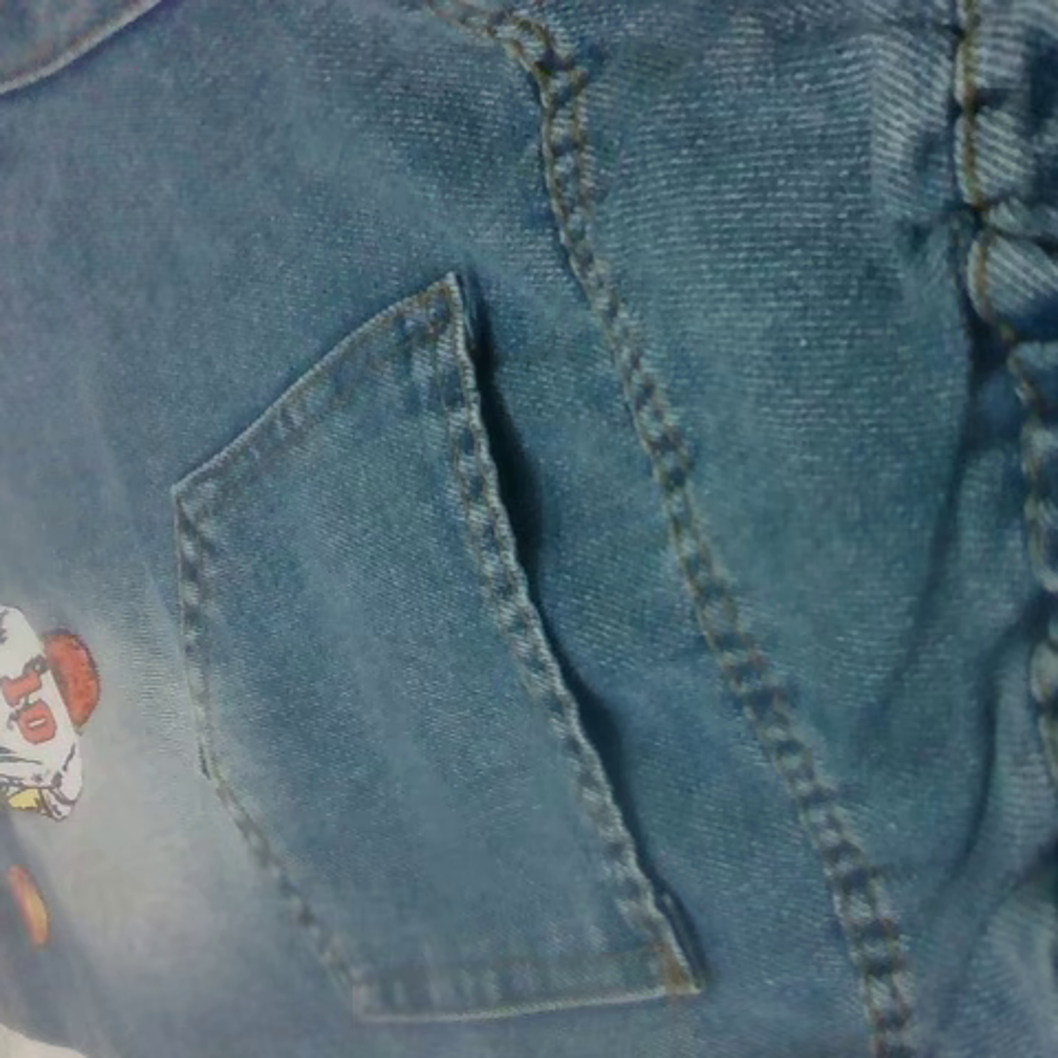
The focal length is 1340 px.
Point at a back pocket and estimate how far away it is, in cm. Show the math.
Pixel: (400, 759)
Endpoints: (287, 395), (497, 1015)
Apparent size = √((497 - 287)² + (1015 - 395)²) = 655 px
Physical size ≈ 11.7 cm
Distance from the camera = focal length · physical size / apparent size = 1340 · 11.7 / 655 = 23.9 cm
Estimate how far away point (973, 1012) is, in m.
0.162
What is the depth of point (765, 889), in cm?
18.4
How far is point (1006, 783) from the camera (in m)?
0.142
